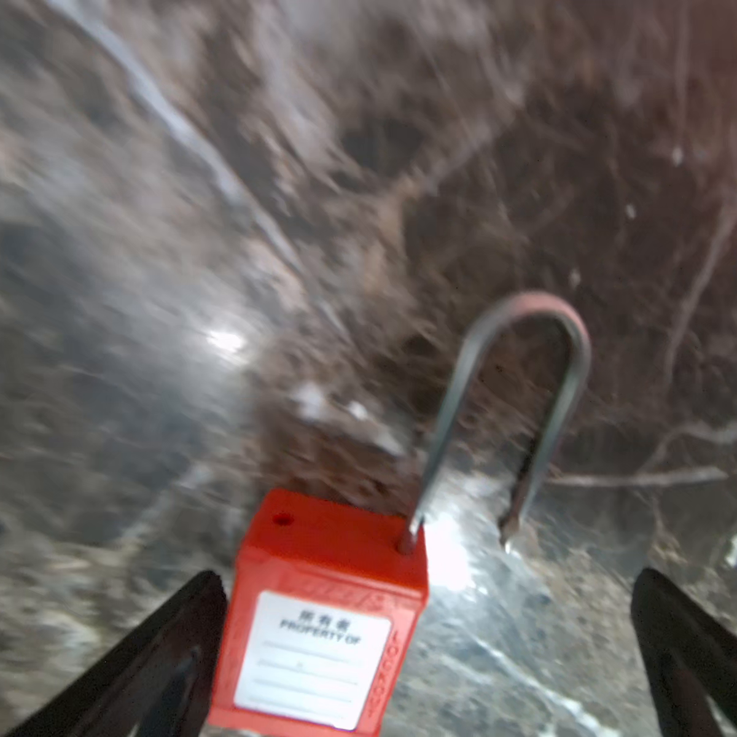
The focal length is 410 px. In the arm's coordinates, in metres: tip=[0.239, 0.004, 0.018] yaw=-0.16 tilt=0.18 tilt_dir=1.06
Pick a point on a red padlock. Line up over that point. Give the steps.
Red padlock: at (319, 631)
Going straight down, the gripper lands at: (420, 594)
Offset right in the image ≈ -0.021 m
Offset up in the image ≈ 0.003 m
Image right, in the arm's axes = (cos(yaw), sin(yaw)) = (cos(-0.16), sin(-0.16)) = (0.987, -0.159)
Image up, in the arm's axes = (-sin(yaw), cos(yaw)) = (0.159, 0.987)
Move = offset right * image right + offset up * image up = -0.021 * (0.987, -0.159) + 0.003 * (0.159, 0.987) = (-0.020, 0.006) m
New position = tip + move = (0.239, 0.004) + (-0.020, 0.006) = (0.219, 0.010) m
Distance to move = sqrt((-0.020)^2 + 0.006^2) = 0.021 m
Lined up already (within 0.02 m)? 0.021 >= 0.02, so no
